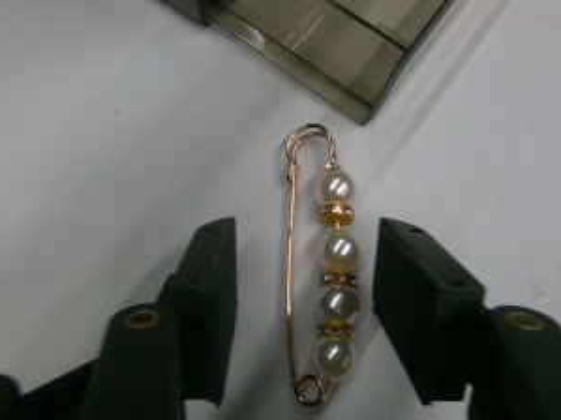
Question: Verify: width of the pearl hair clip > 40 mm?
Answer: no

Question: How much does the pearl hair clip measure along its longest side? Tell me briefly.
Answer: Roughly 81 mm.

